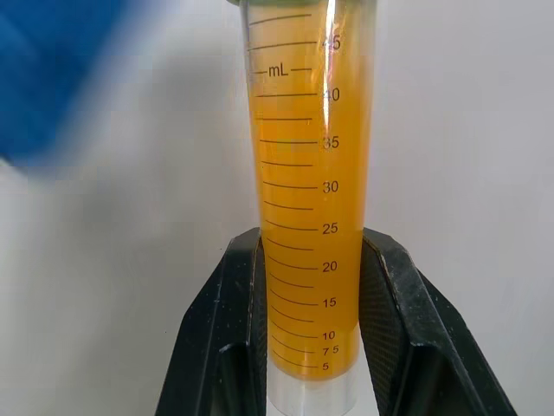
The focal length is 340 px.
The z-distance from the camera to the surface at (282, 266) is 8.4 centimetres.
Of the surface at (338, 349) and the surface at (391, 315), the camera is closer to the surface at (391, 315).
distance from the surface at (391, 315) to the tube at (310, 174) is roughly 3.2 centimetres
From the lens, the tube at (310, 174) is about 7.3 centimetres away.
The depth of the surface at (368, 350) is 8.1 centimetres.
Looking through the camera, the surface at (240, 313) is about 6.4 centimetres away.
The distance from the surface at (338, 349) to the surface at (240, 313) is 4.1 centimetres.
The estimated depth of the surface at (263, 309) from the camera is 8.2 centimetres.
